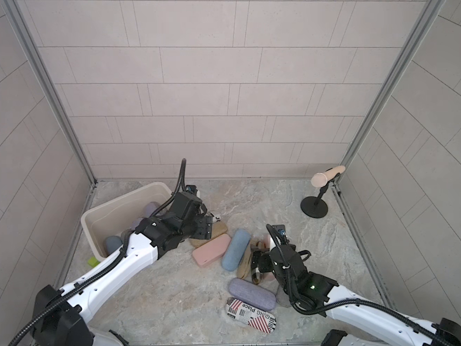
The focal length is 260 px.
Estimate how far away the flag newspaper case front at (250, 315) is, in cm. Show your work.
Actual size ~ 16.3 cm
Endpoints: (226, 303), (275, 327)
Apparent size = sqrt((275 - 226)**2 + (327 - 303)**2) = 55 px
Distance from the camera = focal length * actual size / apparent size = 260 * 16.3 / 55 = 77.1 cm
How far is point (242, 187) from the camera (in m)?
1.201
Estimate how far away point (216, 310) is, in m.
0.842
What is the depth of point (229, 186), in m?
1.205
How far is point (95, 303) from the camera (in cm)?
43.5
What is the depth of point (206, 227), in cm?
69.7
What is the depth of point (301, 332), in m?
0.801
